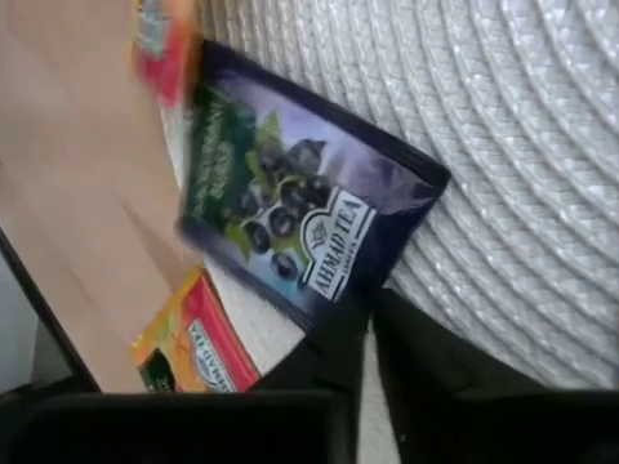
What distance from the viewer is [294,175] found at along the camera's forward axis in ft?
0.333

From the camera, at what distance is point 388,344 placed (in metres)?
0.090

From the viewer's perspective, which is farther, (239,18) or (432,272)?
(239,18)

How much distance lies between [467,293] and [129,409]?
70mm

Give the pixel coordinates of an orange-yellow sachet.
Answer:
(188,348)

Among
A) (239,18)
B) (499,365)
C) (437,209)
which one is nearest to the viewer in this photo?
(499,365)

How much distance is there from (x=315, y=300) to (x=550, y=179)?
59 mm

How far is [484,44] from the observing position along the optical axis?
0.237 feet

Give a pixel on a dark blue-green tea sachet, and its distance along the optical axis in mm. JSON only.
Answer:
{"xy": [303, 218], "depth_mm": 102}

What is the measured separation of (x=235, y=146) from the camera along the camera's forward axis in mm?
111

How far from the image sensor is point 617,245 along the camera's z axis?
6.6 centimetres

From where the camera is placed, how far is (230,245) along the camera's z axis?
0.383 feet

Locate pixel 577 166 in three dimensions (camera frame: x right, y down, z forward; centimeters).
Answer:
(4.5, -1.1, 6.7)

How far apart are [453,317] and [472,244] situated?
18mm

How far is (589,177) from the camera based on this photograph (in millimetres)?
66

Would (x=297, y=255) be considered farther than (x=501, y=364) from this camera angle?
Yes

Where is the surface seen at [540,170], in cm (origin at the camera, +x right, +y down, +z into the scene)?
(4.0, -1.1, 7.0)

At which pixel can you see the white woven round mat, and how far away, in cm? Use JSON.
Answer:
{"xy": [534, 182], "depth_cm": 7.1}

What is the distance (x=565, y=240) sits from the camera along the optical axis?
0.071m
